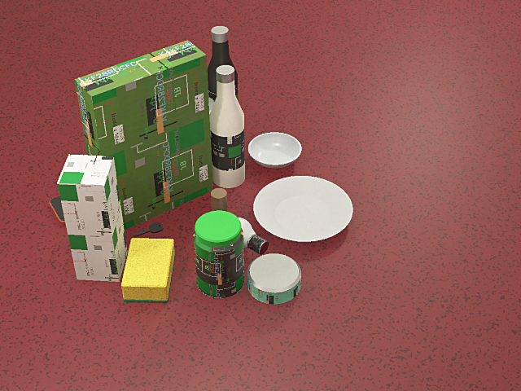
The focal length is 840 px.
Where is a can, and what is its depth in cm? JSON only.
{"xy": [273, 278], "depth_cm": 130.2}
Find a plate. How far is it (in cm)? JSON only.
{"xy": [303, 208], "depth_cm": 147.3}
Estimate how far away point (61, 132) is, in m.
1.653
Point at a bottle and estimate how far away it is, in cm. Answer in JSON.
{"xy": [227, 133], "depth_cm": 144.3}
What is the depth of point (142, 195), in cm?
141.8
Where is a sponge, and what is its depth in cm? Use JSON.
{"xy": [148, 270], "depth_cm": 131.0}
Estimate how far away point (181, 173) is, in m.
1.444
